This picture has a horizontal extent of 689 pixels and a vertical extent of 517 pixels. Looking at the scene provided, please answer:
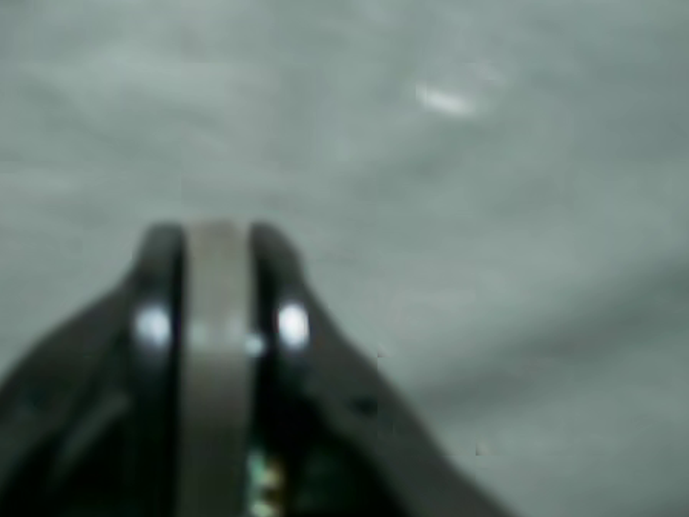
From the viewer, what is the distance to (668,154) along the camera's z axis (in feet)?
0.61

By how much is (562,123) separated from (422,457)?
118 mm

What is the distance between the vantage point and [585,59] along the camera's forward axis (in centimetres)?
18.8

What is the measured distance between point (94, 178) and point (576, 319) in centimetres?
9.7

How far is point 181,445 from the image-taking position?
9.3 centimetres

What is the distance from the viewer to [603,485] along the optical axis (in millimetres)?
161

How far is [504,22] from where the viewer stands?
185mm

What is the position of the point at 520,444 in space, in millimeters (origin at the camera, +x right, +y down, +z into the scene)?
(32, 35, 161)

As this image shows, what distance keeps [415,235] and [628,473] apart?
5.9cm

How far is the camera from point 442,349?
16.0 centimetres

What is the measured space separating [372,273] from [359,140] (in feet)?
0.09

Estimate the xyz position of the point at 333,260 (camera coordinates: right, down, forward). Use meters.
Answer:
(-0.003, 0.001, 0.164)

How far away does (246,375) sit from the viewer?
0.309 ft

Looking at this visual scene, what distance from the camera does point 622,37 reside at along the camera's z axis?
19.1 centimetres

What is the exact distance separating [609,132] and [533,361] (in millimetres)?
52

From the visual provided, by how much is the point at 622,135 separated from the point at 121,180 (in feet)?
0.33

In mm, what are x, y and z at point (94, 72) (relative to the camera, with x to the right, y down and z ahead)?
(-50, -37, 165)

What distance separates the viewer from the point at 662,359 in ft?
0.56
